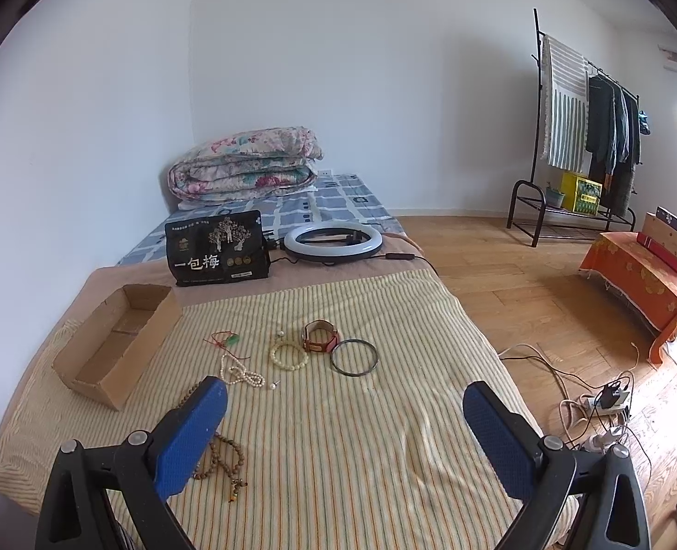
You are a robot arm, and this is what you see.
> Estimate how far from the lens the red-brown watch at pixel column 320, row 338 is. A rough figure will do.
Roughly 445 millimetres.
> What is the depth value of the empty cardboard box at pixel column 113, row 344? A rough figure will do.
Roughly 413 millimetres.
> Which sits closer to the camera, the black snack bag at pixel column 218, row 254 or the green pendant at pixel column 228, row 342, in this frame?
The green pendant.
